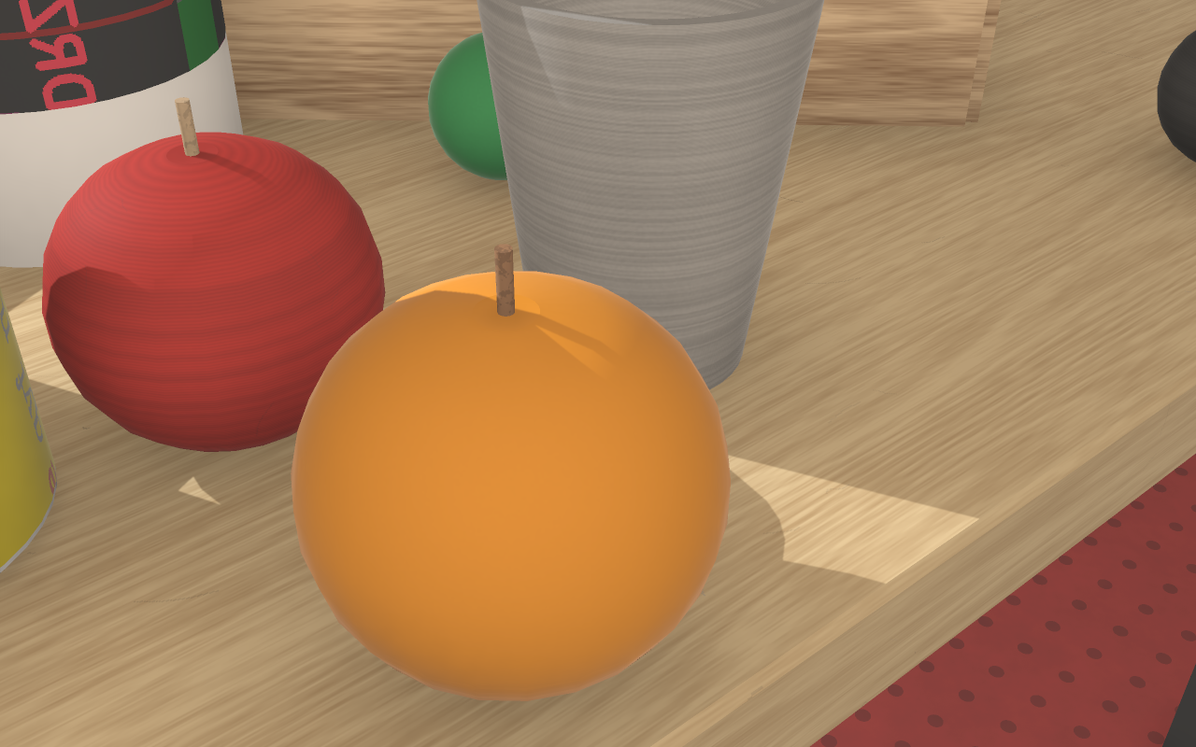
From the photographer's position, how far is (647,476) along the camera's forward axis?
169 millimetres

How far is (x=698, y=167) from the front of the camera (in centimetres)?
22.7

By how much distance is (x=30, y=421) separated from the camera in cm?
22.1

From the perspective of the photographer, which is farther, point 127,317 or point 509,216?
point 509,216

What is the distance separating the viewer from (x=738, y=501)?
0.781 ft

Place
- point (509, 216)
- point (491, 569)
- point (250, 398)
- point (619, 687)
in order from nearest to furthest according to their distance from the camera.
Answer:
point (491, 569) → point (619, 687) → point (250, 398) → point (509, 216)

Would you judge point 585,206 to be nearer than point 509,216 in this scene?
Yes

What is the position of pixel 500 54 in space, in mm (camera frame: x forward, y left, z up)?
(227, 18, 58)

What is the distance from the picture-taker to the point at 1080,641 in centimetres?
143.4

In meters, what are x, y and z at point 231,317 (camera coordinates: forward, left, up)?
(0.215, 0.063, 0.010)

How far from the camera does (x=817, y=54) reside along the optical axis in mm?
368

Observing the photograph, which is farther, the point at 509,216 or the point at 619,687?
the point at 509,216

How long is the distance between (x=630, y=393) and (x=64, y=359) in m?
0.115

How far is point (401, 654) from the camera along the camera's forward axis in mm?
175

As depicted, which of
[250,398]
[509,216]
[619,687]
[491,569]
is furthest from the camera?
[509,216]

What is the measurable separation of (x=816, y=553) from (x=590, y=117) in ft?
0.287

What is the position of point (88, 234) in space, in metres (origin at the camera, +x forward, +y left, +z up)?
(0.218, 0.088, 0.024)

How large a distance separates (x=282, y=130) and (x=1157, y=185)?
0.251 meters

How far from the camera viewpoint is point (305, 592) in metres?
0.218

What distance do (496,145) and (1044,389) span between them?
0.149m

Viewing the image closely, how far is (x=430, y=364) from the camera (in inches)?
6.69

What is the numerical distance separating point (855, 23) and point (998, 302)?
0.355 ft

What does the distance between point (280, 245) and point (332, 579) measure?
70mm
